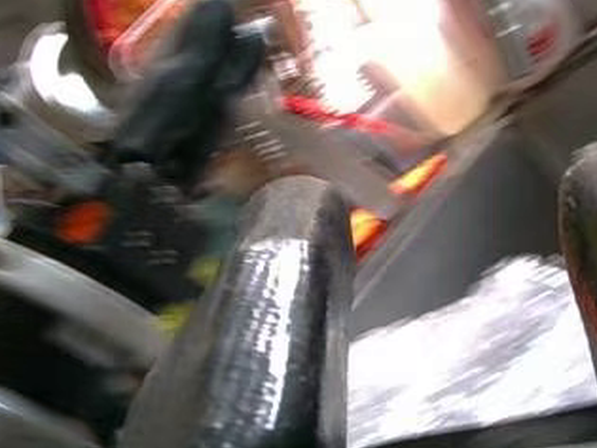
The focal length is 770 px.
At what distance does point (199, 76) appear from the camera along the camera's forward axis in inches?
10.00

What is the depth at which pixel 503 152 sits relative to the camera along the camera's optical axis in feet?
2.323

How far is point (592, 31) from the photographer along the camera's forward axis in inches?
25.08

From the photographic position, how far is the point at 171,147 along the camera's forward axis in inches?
9.76

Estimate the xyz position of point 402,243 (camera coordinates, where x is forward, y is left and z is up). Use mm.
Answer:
(646, -89, -16)

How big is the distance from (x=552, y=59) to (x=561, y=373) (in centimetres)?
53.2

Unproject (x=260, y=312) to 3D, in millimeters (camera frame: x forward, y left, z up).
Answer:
(66, 3, -7)

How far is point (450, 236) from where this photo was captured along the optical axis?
0.659 metres

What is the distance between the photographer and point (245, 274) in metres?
0.071

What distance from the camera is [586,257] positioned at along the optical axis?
0.087m

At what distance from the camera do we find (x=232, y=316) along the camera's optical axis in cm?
6.6

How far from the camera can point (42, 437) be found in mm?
220

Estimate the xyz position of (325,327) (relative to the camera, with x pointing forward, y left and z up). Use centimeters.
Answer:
(6.6, -0.2, -0.9)
